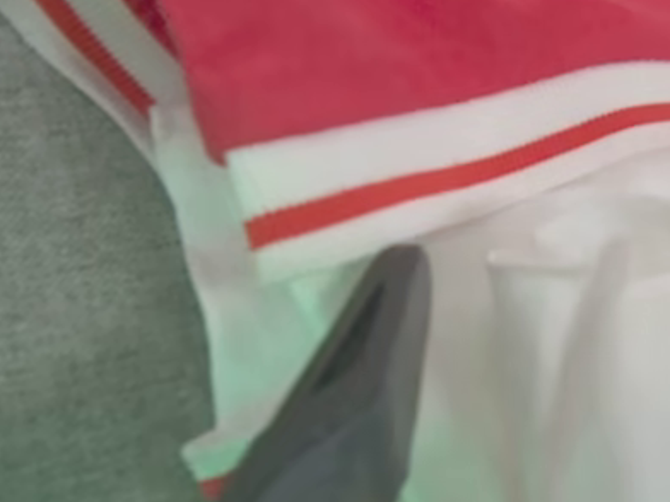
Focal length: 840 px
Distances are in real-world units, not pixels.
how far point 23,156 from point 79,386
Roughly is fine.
37 mm.
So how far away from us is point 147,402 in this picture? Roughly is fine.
138 mm.
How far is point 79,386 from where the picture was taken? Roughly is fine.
137 mm.
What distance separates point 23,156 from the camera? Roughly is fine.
146 mm.
